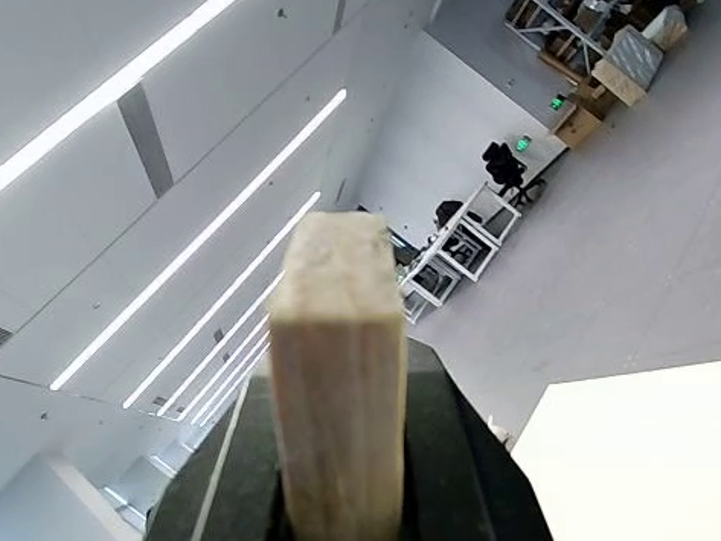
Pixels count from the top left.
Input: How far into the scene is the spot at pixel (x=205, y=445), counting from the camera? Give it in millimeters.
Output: 64 mm
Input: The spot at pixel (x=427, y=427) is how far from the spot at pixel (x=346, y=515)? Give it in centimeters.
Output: 1.8 cm
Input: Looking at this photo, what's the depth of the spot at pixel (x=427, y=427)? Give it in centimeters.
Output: 6.7 cm
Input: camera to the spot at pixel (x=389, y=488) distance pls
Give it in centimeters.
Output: 5.7 cm
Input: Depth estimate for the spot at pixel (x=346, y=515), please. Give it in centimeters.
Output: 5.7 cm
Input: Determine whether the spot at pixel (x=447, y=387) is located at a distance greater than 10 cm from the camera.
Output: no
